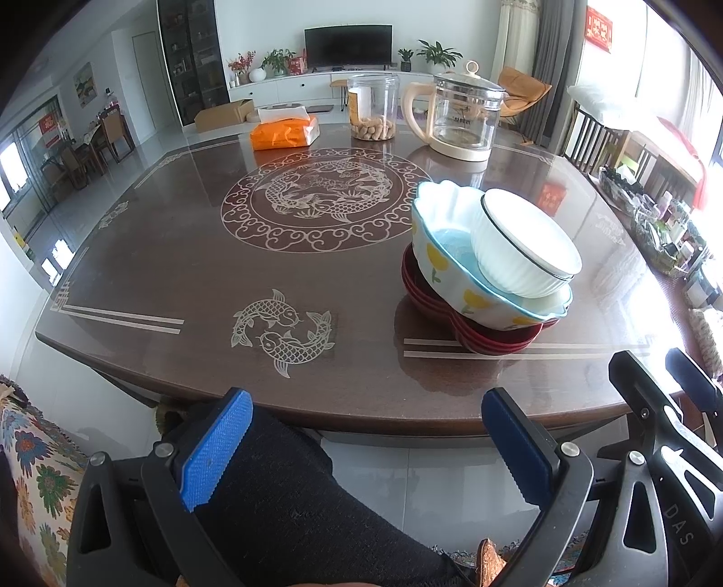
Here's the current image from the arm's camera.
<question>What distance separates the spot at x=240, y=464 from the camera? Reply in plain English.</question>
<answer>The picture puts the spot at x=240, y=464 at a depth of 165mm.</answer>
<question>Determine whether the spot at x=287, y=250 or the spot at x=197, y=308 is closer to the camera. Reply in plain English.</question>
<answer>Of the spot at x=197, y=308 and the spot at x=287, y=250, the one nearer the lens is the spot at x=197, y=308.</answer>
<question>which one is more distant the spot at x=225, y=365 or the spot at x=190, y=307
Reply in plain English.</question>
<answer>Between the spot at x=190, y=307 and the spot at x=225, y=365, the one that lies farther from the camera is the spot at x=190, y=307.</answer>
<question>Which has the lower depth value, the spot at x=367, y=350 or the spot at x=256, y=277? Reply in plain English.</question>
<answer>Checking the spot at x=367, y=350 against the spot at x=256, y=277, the one with less depth is the spot at x=367, y=350.</answer>
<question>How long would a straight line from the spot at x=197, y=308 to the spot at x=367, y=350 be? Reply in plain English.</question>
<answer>distance from the spot at x=197, y=308 to the spot at x=367, y=350 is roughly 212mm</answer>
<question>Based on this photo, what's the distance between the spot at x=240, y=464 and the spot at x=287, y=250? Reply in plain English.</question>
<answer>The 3D distance between the spot at x=240, y=464 and the spot at x=287, y=250 comes to 260mm.</answer>
